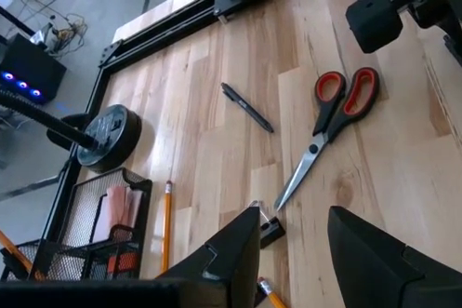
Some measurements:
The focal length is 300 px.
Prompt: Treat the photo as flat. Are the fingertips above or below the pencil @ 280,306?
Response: Above.

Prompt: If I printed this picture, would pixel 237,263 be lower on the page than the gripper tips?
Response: Yes.

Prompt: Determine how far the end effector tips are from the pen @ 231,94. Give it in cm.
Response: 36.9 cm.

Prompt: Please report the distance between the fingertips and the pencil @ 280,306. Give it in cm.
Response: 20.6 cm.

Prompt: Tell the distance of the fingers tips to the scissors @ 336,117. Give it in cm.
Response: 25.9 cm.

